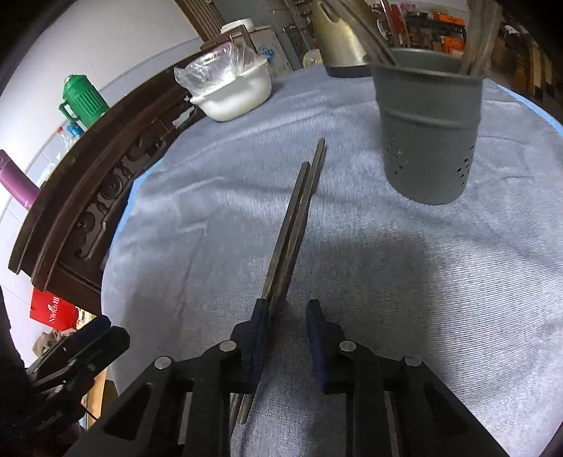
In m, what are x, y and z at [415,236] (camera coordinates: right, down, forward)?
(0.086, -0.008, 0.125)

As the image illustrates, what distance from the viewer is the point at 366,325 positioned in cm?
11.2

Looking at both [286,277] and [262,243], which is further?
[262,243]

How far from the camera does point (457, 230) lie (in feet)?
0.370

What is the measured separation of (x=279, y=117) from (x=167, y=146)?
35.7 centimetres

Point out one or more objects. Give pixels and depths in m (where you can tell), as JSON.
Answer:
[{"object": "grey perforated utensil holder", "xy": [428, 134], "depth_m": 0.088}, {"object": "green flask", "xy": [83, 100]}]

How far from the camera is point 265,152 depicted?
244 mm

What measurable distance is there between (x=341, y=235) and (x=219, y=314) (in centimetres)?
10.7

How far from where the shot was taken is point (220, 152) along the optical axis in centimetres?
29.4

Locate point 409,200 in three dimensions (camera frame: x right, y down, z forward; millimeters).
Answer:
(93, -36, 141)

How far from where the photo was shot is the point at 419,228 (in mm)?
126

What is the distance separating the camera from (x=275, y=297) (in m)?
0.142

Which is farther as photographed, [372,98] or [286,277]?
[372,98]

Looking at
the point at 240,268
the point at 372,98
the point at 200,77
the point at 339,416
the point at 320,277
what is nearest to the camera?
the point at 339,416

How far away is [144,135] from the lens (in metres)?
0.397

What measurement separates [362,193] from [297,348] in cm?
12.2

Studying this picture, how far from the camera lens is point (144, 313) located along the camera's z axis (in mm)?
188

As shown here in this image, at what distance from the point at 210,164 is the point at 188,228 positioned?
0.381 ft
